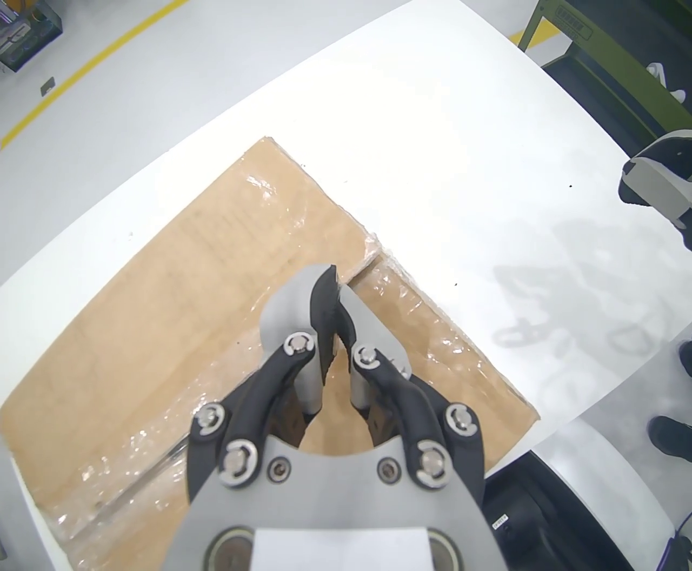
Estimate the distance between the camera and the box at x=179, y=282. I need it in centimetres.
16.9
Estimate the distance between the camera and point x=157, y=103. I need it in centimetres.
122.2
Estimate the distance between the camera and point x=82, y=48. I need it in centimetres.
140.2
